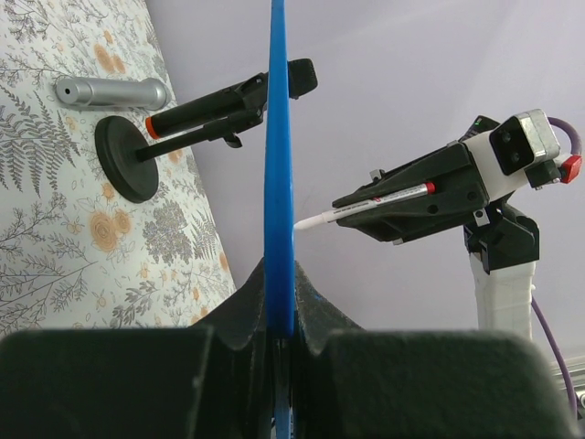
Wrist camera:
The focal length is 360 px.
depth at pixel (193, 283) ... 56 cm
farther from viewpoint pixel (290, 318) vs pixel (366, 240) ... pixel (366, 240)
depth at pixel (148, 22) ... 71 cm
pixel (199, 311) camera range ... 56 cm
